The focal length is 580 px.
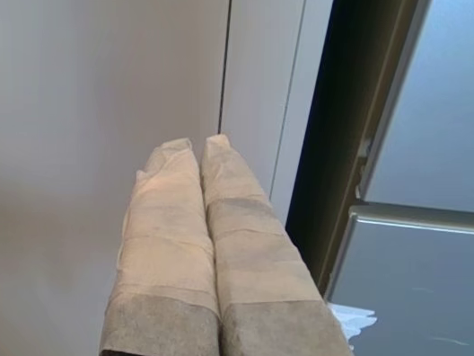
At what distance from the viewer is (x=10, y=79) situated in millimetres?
460

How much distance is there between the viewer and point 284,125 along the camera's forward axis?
48.2 cm

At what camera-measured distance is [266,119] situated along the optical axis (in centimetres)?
47.9

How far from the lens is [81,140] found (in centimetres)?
50.2

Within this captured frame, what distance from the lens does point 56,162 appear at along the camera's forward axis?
516 millimetres

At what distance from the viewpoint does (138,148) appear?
50.3cm

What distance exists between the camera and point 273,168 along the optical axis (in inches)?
20.20

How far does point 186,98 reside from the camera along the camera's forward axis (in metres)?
0.47

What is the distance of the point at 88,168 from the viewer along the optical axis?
1.711 feet
